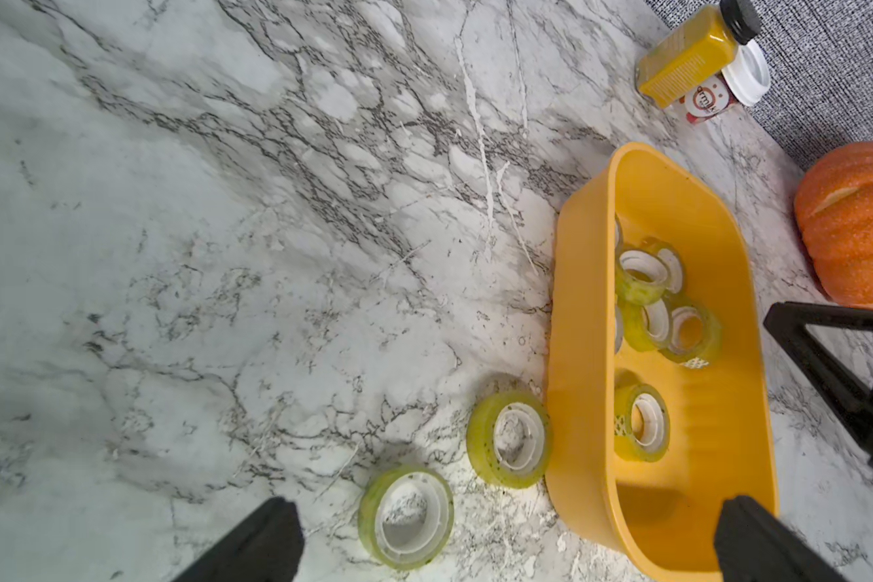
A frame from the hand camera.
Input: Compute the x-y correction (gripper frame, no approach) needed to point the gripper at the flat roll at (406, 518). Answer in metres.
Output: left 0.04 meters and down 0.10 meters
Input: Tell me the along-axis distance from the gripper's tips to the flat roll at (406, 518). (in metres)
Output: around 0.07 meters
